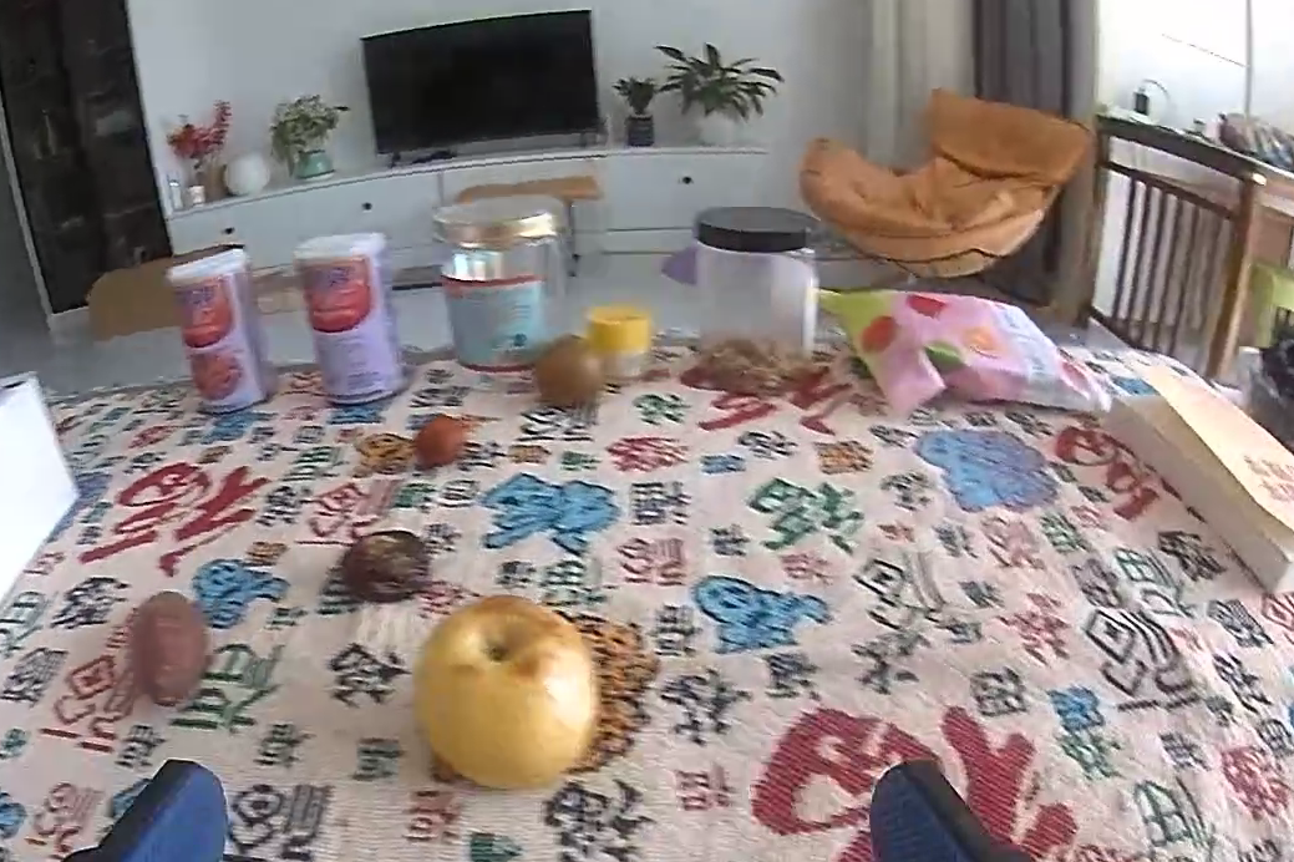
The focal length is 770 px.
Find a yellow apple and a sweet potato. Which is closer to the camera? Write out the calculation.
Yellow apple: at (508, 691), depth ≈ 23.8 cm
Sweet potato: at (167, 644), depth ≈ 29.0 cm
Depths: 23.8 < 29.0
Answer: yellow apple
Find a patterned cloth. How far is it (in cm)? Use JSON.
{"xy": [781, 786], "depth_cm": 24.8}
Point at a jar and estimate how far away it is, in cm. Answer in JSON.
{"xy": [501, 300], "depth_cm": 49.6}
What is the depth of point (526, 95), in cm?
247.8
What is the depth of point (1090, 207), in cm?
170.4
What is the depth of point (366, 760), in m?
0.27
